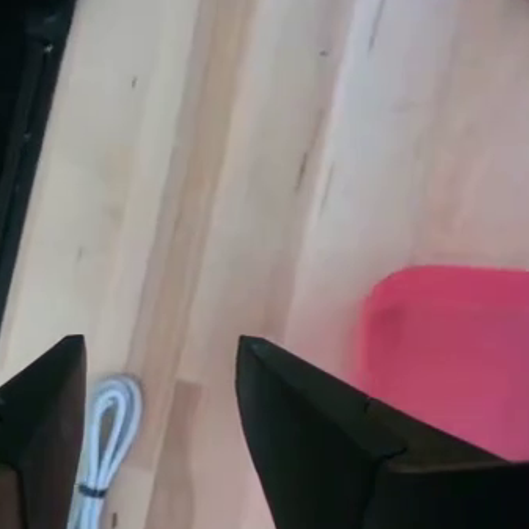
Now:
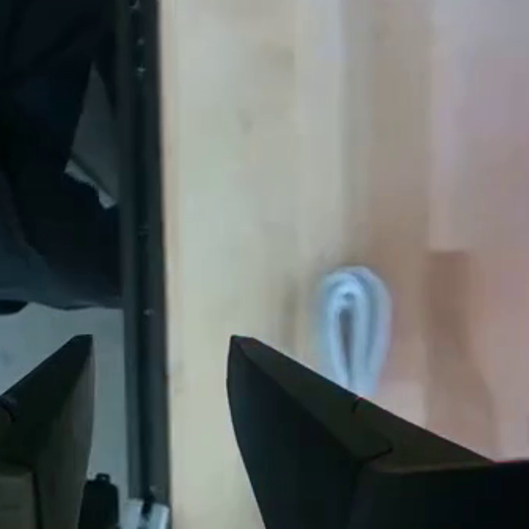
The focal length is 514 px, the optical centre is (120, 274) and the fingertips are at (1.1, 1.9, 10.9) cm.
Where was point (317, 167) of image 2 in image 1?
[119, 301]
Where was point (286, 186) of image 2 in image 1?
[95, 308]
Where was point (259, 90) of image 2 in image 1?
[95, 232]
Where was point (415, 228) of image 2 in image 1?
[171, 361]
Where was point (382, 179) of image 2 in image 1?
[158, 321]
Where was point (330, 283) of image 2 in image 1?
[104, 386]
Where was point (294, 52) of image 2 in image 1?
[124, 210]
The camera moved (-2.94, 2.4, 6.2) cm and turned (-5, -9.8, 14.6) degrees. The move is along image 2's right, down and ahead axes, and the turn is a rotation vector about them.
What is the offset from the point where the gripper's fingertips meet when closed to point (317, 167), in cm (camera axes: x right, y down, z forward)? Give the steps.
In image 1: (119, 301)
Lens distortion: small
Without the rotation = (119, 301) rotated by (5, 9.8, -14.6) degrees = (208, 245)
Disparity in x = 208 - 317 = -109 px
Pixels from centre = 208 - 120 = 88 px
Depth = (focal length * move right - pixels from centre * move ahead) / disparity = (514 * (-2.94) - 88 * 6.2) / (-109) = (-1511.16 - 545.6) / (-109) = -2056.76 / (-109) = 18.9 cm
Right of the camera = (x - centre x) * depth / focal length = (317 - 120) * 18.9 / 514 = 7.2 cm
Down from the camera = (y - centre y) * depth / focal length = (167 - 274) * 18.9 / 514 = -3.9 cm
Offset = (right, down, depth) - fingertips = (7.2, -3.9, 18.9) - (1.1, 1.9, 10.9) = (6.1, -5.8, 8.0) cm
Is that point where the fingertips would close? no
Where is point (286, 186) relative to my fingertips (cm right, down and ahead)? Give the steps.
In image 1: (95, 308)
Lens distortion: small
Without the rotation = (95, 308) rotated by (5, 9.8, -14.6) degrees = (186, 258)
Disparity in x = 186 - 286 = -100 px
Pixels from centre = 186 - 120 = 66 px
Depth = (focal length * move right - pixels from centre * move ahead) / disparity = (514 * (-2.94) - 66 * 6.2) / (-100) = (-1511.16 - 409.2) / (-100) = -1920.36 / (-100) = 19.2 cm
Right of the camera = (x - centre x) * depth / focal length = (286 - 120) * 19.2 / 514 = 6.2 cm
Down from the camera = (y - centre y) * depth / focal length = (186 - 274) * 19.2 / 514 = -3.3 cm
Offset = (right, down, depth) - fingertips = (6.2, -3.3, 19.2) - (1.1, 1.9, 10.9) = (5.1, -5.2, 8.3) cm
Is that point where the fingertips would close? no
